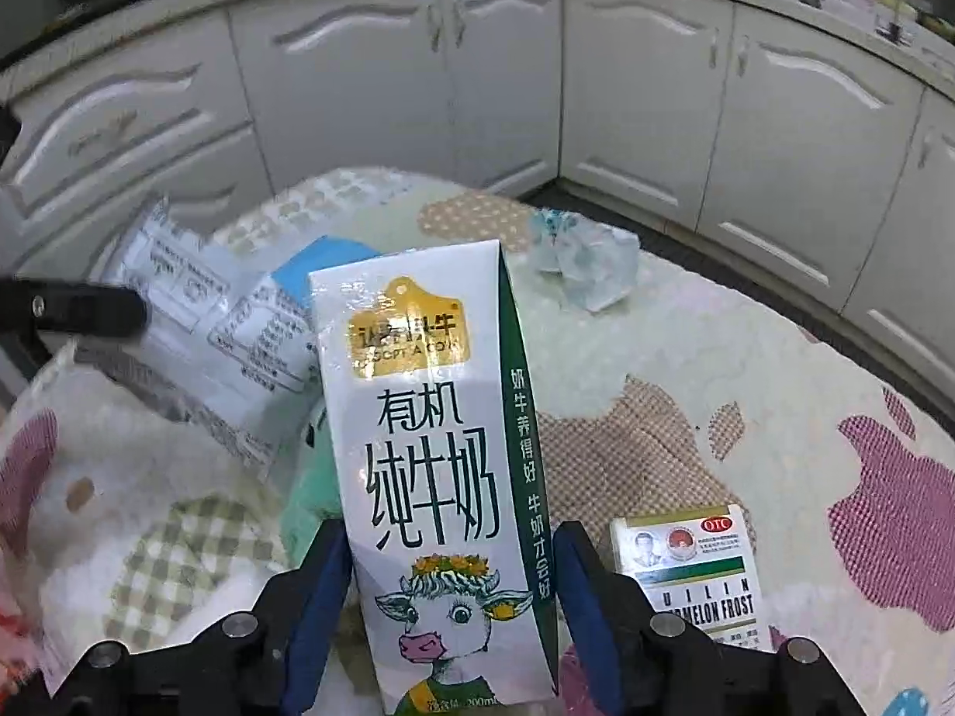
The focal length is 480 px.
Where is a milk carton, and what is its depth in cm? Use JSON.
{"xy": [432, 482], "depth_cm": 10.5}
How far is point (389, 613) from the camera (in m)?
0.105
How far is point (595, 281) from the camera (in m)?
0.242
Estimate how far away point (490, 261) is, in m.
0.107
